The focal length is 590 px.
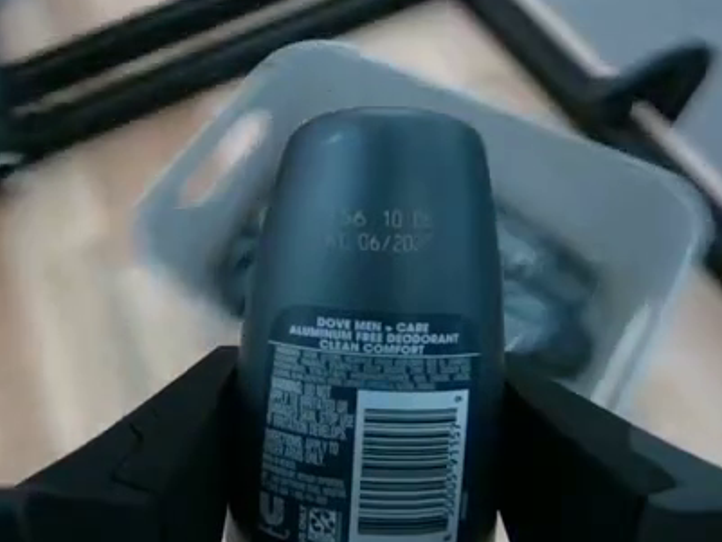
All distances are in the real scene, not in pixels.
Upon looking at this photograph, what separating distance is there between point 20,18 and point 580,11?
1.602m

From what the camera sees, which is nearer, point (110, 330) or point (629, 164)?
point (629, 164)

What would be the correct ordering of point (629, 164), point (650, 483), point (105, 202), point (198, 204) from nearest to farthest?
1. point (650, 483)
2. point (629, 164)
3. point (198, 204)
4. point (105, 202)

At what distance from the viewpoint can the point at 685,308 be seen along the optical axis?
11.78 inches

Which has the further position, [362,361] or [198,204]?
[198,204]

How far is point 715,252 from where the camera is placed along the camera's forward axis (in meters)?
0.300

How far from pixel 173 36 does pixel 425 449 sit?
392 mm

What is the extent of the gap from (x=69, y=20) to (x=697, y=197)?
1.397 ft

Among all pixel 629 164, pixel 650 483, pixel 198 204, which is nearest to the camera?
pixel 650 483

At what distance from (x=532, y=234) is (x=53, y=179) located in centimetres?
28.6

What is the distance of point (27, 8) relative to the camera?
425 millimetres

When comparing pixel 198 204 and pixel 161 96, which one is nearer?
pixel 198 204

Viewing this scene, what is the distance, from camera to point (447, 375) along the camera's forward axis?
0.074 metres

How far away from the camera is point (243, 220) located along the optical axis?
29.4cm

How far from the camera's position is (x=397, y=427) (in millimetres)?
73

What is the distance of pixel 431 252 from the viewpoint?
0.075 meters

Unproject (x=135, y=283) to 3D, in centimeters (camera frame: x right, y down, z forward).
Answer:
(-12.5, 0.7, 31.4)

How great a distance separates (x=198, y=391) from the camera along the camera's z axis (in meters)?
0.083

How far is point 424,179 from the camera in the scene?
0.077m

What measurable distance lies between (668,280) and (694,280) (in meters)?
0.097

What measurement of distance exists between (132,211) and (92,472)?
0.305 m

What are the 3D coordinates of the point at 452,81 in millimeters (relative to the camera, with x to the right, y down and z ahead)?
(55, -116, 366)

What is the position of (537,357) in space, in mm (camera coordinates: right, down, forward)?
(75, 37, 260)
